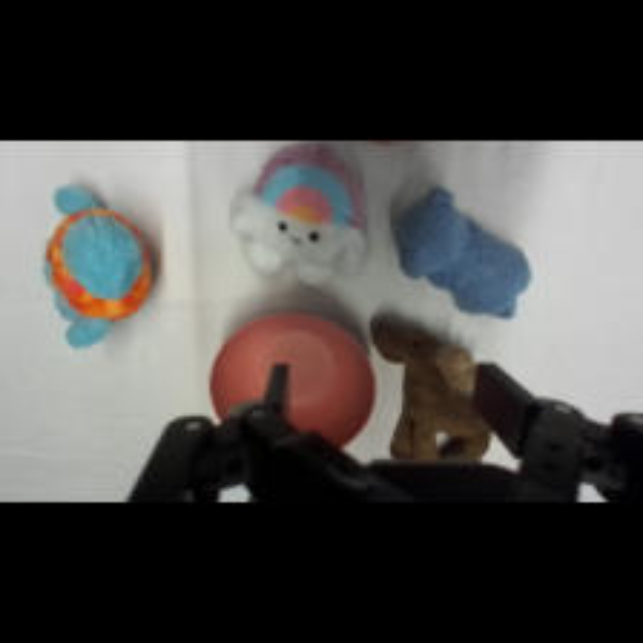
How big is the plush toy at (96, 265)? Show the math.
Physical size: about 13.4 cm
Opposite edges: (70, 189), (115, 319)
Size in the image = sqrt((115 - 70)^2 + (319 - 189)^2) = 138 px
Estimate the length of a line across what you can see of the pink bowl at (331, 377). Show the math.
Physical size: about 17.9 cm
Opposite edges: (219, 356), (375, 393)
Size in the image = sqrt((375 - 219)^2 + (393 - 356)^2) = 160 px
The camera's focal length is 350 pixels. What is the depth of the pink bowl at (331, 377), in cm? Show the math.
Depth = focal length * physical size / size in the image = 350 * 17.9 / 160 = 39.2 cm
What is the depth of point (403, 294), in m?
0.398
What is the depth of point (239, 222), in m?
0.319
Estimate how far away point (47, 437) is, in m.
0.473
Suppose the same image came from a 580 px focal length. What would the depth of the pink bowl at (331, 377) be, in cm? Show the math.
Depth = focal length * physical size / size in the image = 580 * 17.9 / 160 = 64.9 cm
